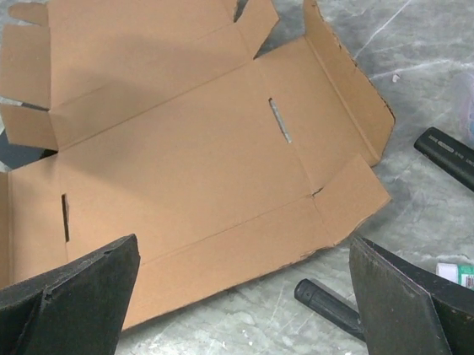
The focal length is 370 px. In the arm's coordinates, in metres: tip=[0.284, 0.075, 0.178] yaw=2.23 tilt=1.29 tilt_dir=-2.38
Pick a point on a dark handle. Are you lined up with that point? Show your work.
Dark handle: pixel (312, 295)
Where the gripper would land if lowered vertically: (318, 298)
Gap right in the image ≈ -0.005 m
Gap up in the image ≈ 0.002 m
Image right, in the arm's axes = (cos(yaw), sin(yaw)) = (cos(2.23), sin(2.23)) = (-0.612, 0.790)
Image up, in the arm's axes = (-sin(yaw), cos(yaw)) = (-0.790, -0.612)
Move = gap right × image right + gap up × image up = -0.005 × (-0.612, 0.790) + 0.002 × (-0.790, -0.612) = (0.001, -0.005) m
Goal = tip + move = (0.284, 0.075) + (0.001, -0.005) = (0.285, 0.070) m
Distance to move = √(0.001² + (-0.005)²) = 0.005 m
Lined up (within 0.02 m)? 0.005 < 0.02, so yes
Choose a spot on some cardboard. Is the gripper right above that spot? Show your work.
Cardboard: pixel (178, 169)
Where the gripper would land if lowered vertically: (318, 298)
Gap right in the image ≈ -0.144 m
Gap up in the image ≈ 0.143 m
Image right, in the arm's axes = (cos(yaw), sin(yaw)) = (cos(2.23), sin(2.23)) = (-0.612, 0.790)
Image up, in the arm's axes = (-sin(yaw), cos(yaw)) = (-0.790, -0.612)
Move = gap right × image right + gap up × image up = -0.144 × (-0.612, 0.790) + 0.143 × (-0.790, -0.612) = (-0.025, -0.201) m
Goal = tip + move = (0.284, 0.075) + (-0.025, -0.201) = (0.259, -0.126) m
Distance to move = √((-0.025)² + (-0.201)²) = 0.203 m
Lined up (within 0.02 m)? 0.203 ≥ 0.02, so no
